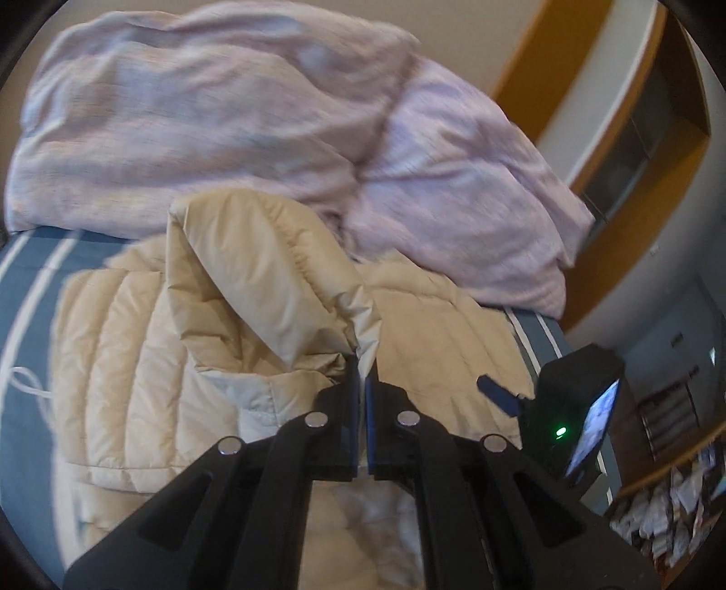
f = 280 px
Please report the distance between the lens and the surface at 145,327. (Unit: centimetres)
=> 21.5cm
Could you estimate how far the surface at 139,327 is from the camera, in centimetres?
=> 21.1cm
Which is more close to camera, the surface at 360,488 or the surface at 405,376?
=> the surface at 360,488
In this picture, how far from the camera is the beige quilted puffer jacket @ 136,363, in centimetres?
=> 19.0cm
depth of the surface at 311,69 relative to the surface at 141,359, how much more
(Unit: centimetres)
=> 5.3cm
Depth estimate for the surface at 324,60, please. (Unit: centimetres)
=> 24.3cm
